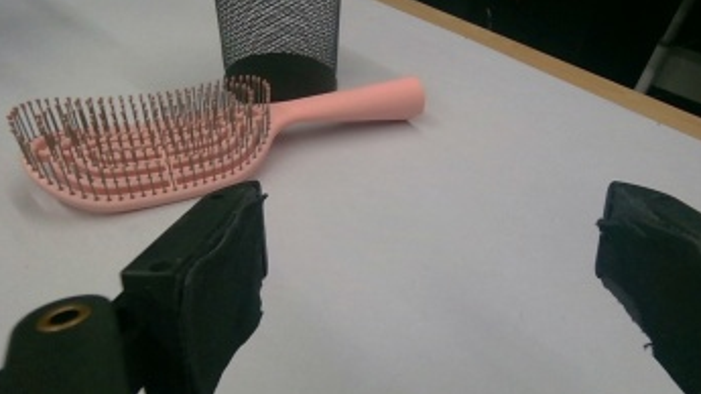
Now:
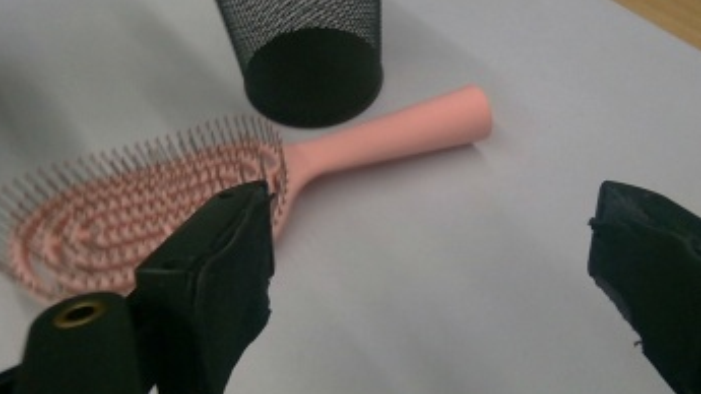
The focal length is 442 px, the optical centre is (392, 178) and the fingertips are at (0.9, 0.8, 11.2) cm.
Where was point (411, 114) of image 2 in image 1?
[363, 91]
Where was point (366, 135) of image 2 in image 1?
[330, 99]
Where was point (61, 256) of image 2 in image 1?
[71, 163]
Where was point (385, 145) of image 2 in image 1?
[344, 107]
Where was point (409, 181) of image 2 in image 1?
[362, 141]
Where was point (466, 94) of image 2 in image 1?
[404, 80]
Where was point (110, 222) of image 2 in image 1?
[112, 147]
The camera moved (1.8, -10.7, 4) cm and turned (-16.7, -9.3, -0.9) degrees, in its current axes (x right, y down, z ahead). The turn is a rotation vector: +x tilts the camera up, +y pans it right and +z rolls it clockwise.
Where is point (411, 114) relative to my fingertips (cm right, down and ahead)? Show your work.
In image 1: (363, 91)
Lens distortion: small
Without the rotation = (363, 91) rotated by (16.7, 9.3, 0.9) degrees = (439, -56)
Parallax in y = -56 − 114 = -170 px
Pixels from centre = -56 − 178 = -234 px
Depth = (focal length × move down − pixels from centre × move ahead) ÷ parallax = (442 × (-10.7) − (-234) × 4) ÷ (-170) = (-4729.4 − (-936)) ÷ (-170) = -3793.4 ÷ (-170) = 22.3 cm
Right of the camera = (x − centre x) × depth ÷ focal length = (411 − 392) × 22.3 ÷ 442 = 1.0 cm
Down from the camera = (y − centre y) × depth ÷ focal length = (114 − 178) × 22.3 ÷ 442 = -3.2 cm
Offset = (right, down, depth) − fingertips = (1.0, -3.2, 22.3) − (0.9, 0.8, 11.2) = (0.1, -4.0, 11.1) cm
Would the fingertips close on that exact spot? no
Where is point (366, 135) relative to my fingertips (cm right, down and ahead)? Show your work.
In image 1: (330, 99)
Lens distortion: small
Without the rotation = (330, 99) rotated by (16.7, 9.3, 0.9) degrees = (402, -45)
Parallax in y = -45 − 135 = -180 px
Pixels from centre = -45 − 178 = -223 px
Depth = (focal length × move down − pixels from centre × move ahead) ÷ parallax = (442 × (-10.7) − (-223) × 4) ÷ (-180) = (-4729.4 − (-892)) ÷ (-180) = -3837.4 ÷ (-180) = 21.3 cm
Right of the camera = (x − centre x) × depth ÷ focal length = (366 − 392) × 21.3 ÷ 442 = -1.3 cm
Down from the camera = (y − centre y) × depth ÷ focal length = (135 − 178) × 21.3 ÷ 442 = -2.1 cm
Offset = (right, down, depth) − fingertips = (-1.3, -2.1, 21.3) − (0.9, 0.8, 11.2) = (-2.2, -2.9, 10.1) cm
Would the fingertips close on that exact spot? no
